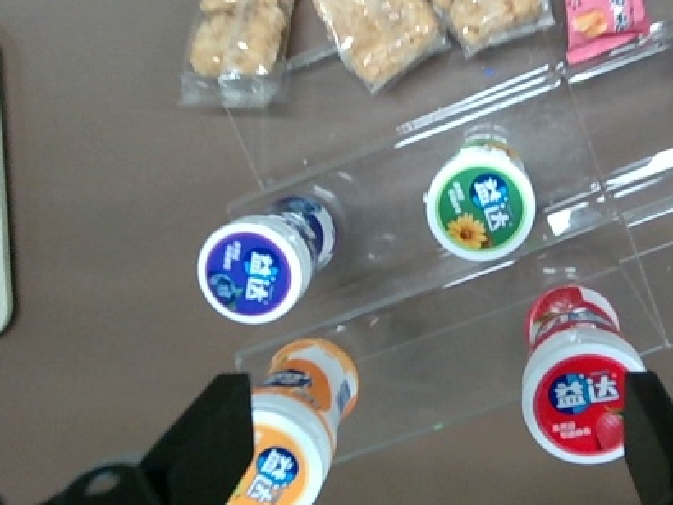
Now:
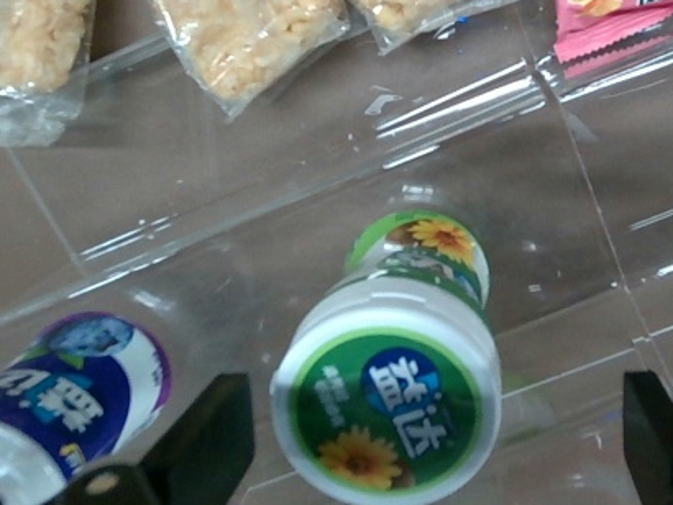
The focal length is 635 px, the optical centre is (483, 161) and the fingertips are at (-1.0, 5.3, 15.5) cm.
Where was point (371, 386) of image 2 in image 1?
[474, 192]
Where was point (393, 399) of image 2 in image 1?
[484, 200]
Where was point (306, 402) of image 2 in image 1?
[443, 201]
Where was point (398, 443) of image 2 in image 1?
[485, 223]
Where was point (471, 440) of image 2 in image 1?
[520, 224]
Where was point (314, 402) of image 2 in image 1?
[447, 200]
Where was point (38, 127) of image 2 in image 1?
[256, 97]
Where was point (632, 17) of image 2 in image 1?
[612, 38]
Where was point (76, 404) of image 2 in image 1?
[307, 227]
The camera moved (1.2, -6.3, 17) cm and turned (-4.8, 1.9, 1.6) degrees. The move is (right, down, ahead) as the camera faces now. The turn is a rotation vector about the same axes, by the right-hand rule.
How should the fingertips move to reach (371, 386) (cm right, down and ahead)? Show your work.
Same point in image 1: (474, 192)
Lens distortion: small
With the camera's turn undone = (474, 192) rotated by (4.8, -1.9, -1.6) degrees = (453, 139)
Parallax in y = 139 - 386 = -247 px
Pixels from centre = 139 - 161 = -22 px
Depth = (focal length · move down - pixels from centre · move ahead) / parallax = (635 · (-6.3) - (-22) · 17) / (-247) = (-4000.5 - (-374)) / (-247) = -3626.5 / (-247) = 14.7 cm
Right of the camera = (x - centre x) · depth / focal length = (371 - 483) · 14.7 / 635 = -2.6 cm
Down from the camera = (y - centre y) · depth / focal length = (386 - 161) · 14.7 / 635 = 5.2 cm
Offset = (right, down, depth) - fingertips = (-2.6, 5.2, 14.7) - (-1.0, 5.3, 15.5) = (-1.6, -0.1, -0.8) cm
Would the fingertips close on that exact spot? yes
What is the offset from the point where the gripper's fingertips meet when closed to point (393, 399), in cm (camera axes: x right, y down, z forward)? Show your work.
Same point in image 1: (484, 200)
Lens distortion: small
With the camera's turn undone = (484, 200) rotated by (4.8, -1.9, -1.6) degrees = (463, 147)
Parallax in y = 147 - 399 = -252 px
Pixels from centre = 147 - 161 = -14 px
Depth = (focal length · move down - pixels from centre · move ahead) / parallax = (635 · (-6.3) - (-14) · 17) / (-252) = (-4000.5 - (-238)) / (-252) = -3762.5 / (-252) = 14.9 cm
Right of the camera = (x - centre x) · depth / focal length = (393 - 483) · 14.9 / 635 = -2.1 cm
Down from the camera = (y - centre y) · depth / focal length = (399 - 161) · 14.9 / 635 = 5.6 cm
Offset = (right, down, depth) - fingertips = (-2.1, 5.6, 14.9) - (-1.0, 5.3, 15.5) = (-1.1, 0.3, -0.6) cm
Would the fingertips close on that exact spot? yes
